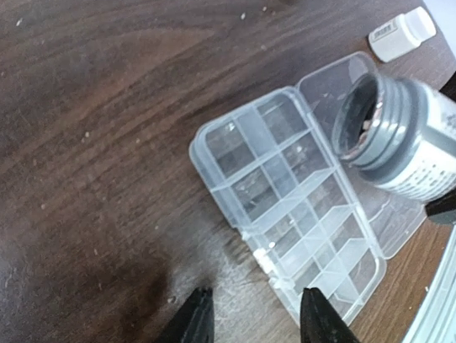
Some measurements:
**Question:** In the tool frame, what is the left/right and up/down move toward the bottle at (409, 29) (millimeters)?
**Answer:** right: 130, up: 101

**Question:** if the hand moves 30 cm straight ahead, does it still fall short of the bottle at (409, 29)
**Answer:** no

